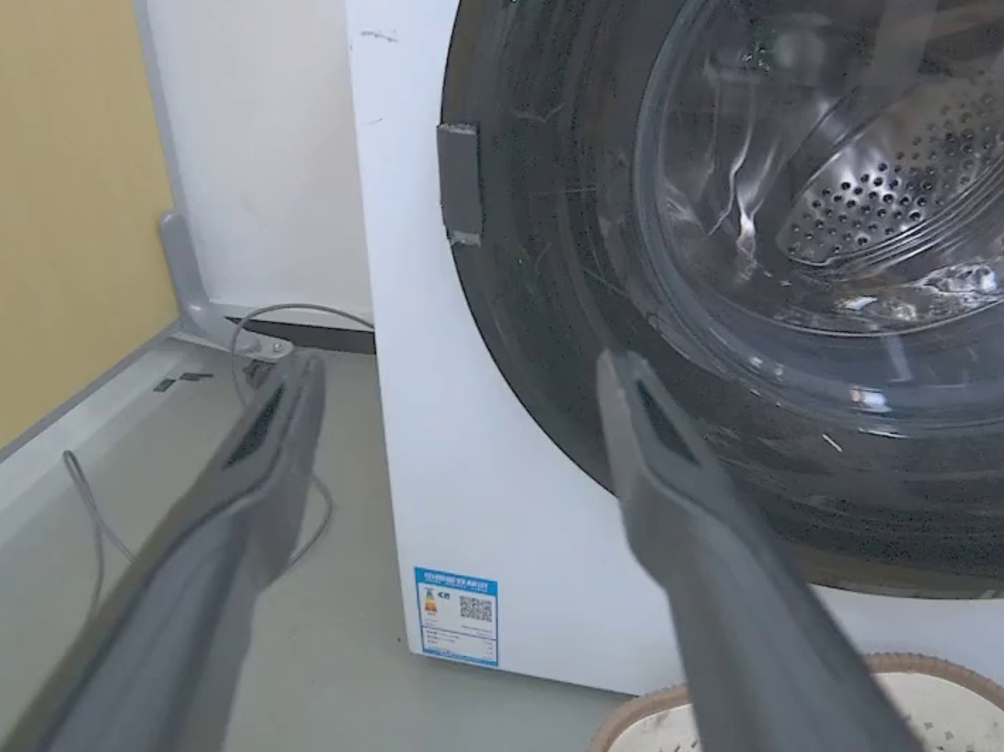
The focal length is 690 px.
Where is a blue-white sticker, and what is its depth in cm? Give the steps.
Location: (458, 601)
Opposite edges: (419, 617), (497, 617)
Size in pixels = 497 − 419 = 78 px
Physical size ≈ 6.7 cm
Distance = focal length × physical size ÷ size in pixels = 690 × 6.7 ÷ 78 = 59.3 cm
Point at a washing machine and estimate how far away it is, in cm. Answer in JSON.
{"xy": [880, 125], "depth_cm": 36.8}
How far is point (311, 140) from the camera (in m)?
0.967
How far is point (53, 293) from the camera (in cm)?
85.8
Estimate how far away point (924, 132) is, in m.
0.366
